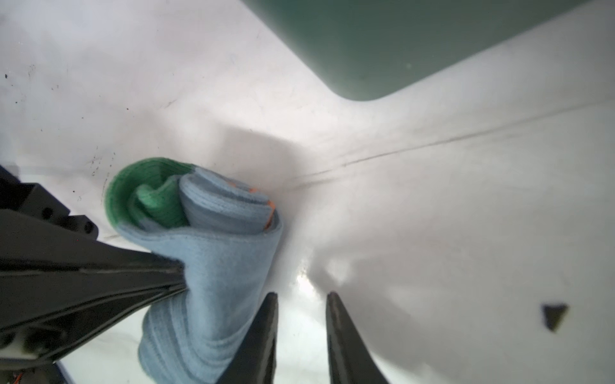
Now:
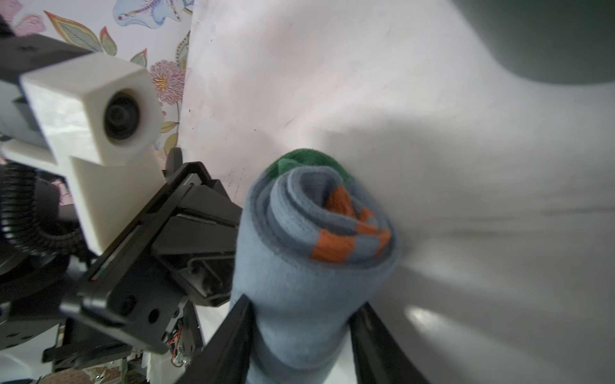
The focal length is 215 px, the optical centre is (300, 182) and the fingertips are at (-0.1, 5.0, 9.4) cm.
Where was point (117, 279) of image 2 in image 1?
out of view
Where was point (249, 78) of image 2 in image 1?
[113, 49]
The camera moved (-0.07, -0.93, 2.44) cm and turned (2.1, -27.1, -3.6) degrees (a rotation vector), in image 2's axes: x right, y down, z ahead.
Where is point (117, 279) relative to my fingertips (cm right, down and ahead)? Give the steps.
Same point in image 1: out of view, so can't triangulate
Depth ≈ 9.4 cm
Right of the camera ≈ -8.0 cm
Down from the camera ≈ 4.0 cm
Offset = (right, down, depth) − fingertips = (-8.0, 4.0, 9.4) − (-0.1, 5.0, 9.4) = (-7.9, -1.0, 0.0) cm
Would the fingertips close on that exact spot? no
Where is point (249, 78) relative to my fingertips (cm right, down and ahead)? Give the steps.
Same point in image 1: (113, 49)
Lens distortion: small
With the camera's turn undone = (113, 49) rotated by (-2.1, 27.1, 3.6) degrees = (254, 81)
Shift in x = 254 − 249 = 5 px, too small to triangulate
Depth ≈ 21.1 cm
Right of the camera ≈ -5.0 cm
Down from the camera ≈ -9.5 cm
Offset = (right, down, depth) − fingertips = (-5.0, -9.5, 21.1) − (-0.1, 5.0, 9.4) = (-4.9, -14.5, 11.7) cm
Would the fingertips close on that exact spot? no
